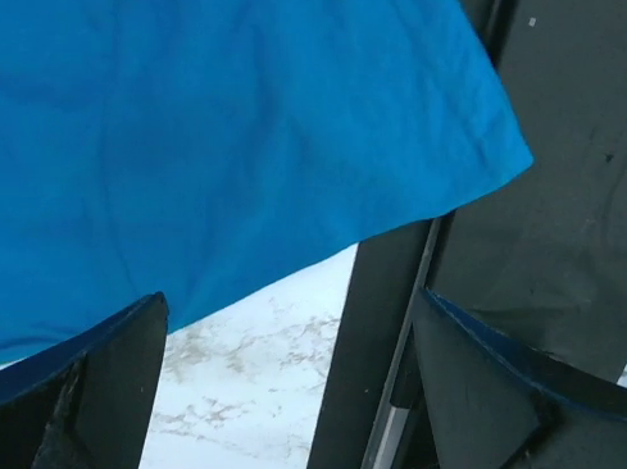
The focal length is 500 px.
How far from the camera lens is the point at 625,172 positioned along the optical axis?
0.23m

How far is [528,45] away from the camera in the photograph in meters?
0.20

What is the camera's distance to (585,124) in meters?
0.22

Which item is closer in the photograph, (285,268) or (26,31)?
(26,31)

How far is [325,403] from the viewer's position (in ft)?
0.91

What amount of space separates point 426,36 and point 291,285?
0.12 meters

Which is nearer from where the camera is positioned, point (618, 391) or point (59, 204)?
point (618, 391)

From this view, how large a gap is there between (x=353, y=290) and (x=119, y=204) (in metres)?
0.12

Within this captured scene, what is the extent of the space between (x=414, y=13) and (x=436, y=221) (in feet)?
0.30

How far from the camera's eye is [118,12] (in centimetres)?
19.0

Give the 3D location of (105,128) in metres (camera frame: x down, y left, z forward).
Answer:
(-0.044, 0.087, 0.207)

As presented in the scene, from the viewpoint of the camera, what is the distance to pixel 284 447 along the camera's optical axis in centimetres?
28.6

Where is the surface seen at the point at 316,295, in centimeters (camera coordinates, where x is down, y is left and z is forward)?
(3.0, -0.1, 24.7)

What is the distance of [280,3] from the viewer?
0.19 meters

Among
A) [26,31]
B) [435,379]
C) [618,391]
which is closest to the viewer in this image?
[618,391]

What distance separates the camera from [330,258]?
0.24 m

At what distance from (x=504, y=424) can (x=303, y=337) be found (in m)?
0.18

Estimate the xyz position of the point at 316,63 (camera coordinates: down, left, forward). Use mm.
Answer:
(-68, -1, 201)

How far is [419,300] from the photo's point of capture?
0.14m

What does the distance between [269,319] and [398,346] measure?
70 mm

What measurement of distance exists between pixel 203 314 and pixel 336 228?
7.7 cm

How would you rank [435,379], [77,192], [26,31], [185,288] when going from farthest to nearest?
[185,288] > [77,192] > [26,31] > [435,379]

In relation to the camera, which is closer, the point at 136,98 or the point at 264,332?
the point at 136,98
